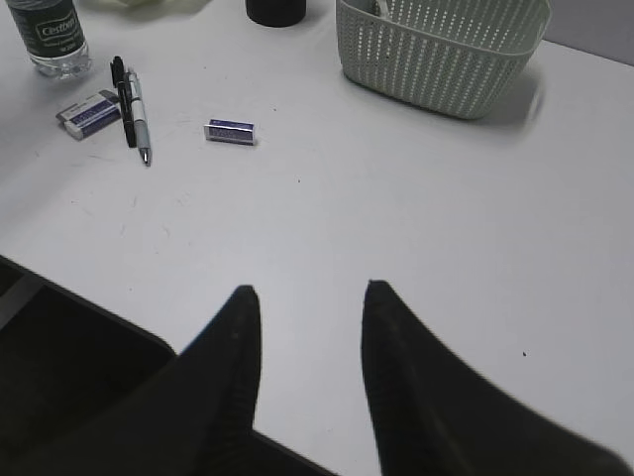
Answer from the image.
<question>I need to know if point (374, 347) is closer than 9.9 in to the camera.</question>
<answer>Yes.</answer>
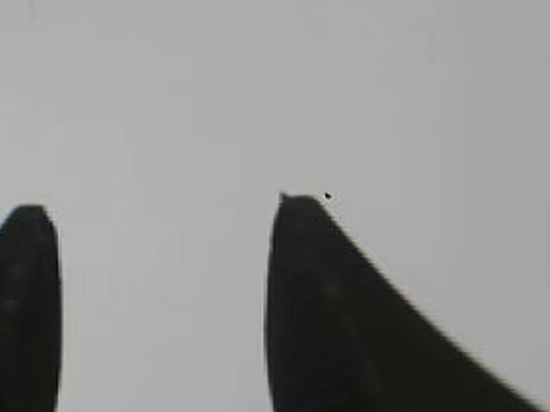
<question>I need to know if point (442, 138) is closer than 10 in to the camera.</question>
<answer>No.</answer>
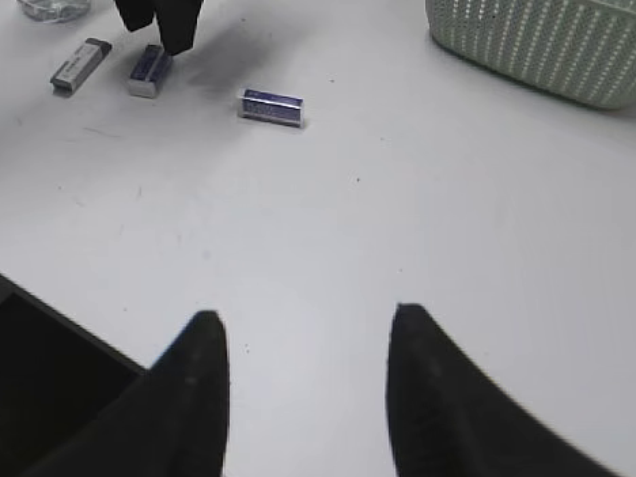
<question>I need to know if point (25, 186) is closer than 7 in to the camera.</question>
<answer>No.</answer>
